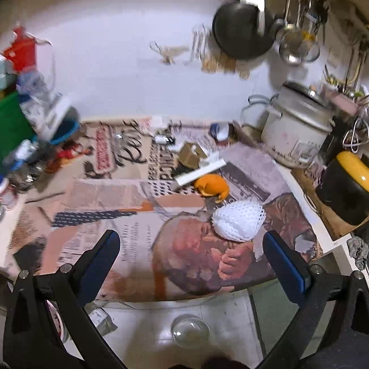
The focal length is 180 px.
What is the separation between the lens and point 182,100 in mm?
573

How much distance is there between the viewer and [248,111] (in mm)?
630

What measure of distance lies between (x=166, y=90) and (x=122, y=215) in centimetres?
43.7

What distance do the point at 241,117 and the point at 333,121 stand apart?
0.37 metres

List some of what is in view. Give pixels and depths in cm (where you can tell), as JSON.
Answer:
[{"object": "newspaper-covered counter", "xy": [122, 227], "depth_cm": 32.7}, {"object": "glass bowl", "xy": [190, 330]}, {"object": "white rice cooker", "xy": [295, 127], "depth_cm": 45.2}, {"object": "white foam fruit net", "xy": [237, 222]}]

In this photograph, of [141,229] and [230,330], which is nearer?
[141,229]

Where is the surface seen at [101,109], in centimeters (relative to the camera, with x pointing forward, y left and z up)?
(54.1, 30.3, 26.8)

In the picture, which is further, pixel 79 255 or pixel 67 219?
pixel 67 219

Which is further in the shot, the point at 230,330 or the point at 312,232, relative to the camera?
the point at 230,330

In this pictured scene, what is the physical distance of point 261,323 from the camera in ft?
2.24

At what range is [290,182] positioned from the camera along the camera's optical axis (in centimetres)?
50.1

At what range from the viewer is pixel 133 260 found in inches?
11.13

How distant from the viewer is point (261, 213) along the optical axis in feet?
1.08

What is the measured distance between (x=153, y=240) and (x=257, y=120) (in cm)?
63.2

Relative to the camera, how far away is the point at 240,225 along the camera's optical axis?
30.8cm

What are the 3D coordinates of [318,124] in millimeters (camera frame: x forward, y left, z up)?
(404, -416, 186)

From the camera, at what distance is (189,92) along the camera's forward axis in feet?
1.82

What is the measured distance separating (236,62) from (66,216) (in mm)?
683
